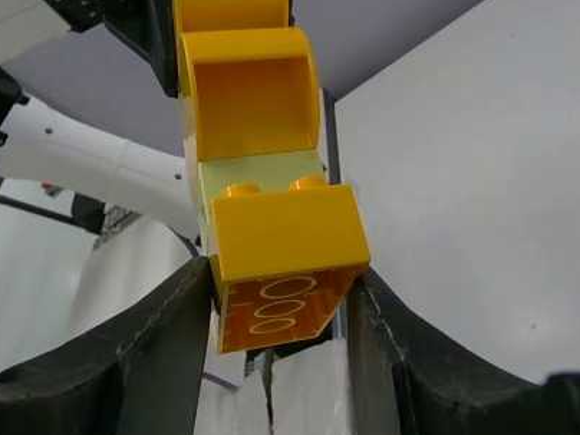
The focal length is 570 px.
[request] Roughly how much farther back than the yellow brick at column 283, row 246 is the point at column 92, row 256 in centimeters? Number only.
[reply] 101.0
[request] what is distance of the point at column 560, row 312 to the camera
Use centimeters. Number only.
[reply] 40.8
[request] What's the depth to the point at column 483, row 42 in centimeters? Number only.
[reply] 62.4
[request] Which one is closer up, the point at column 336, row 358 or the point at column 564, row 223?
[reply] point at column 564, row 223
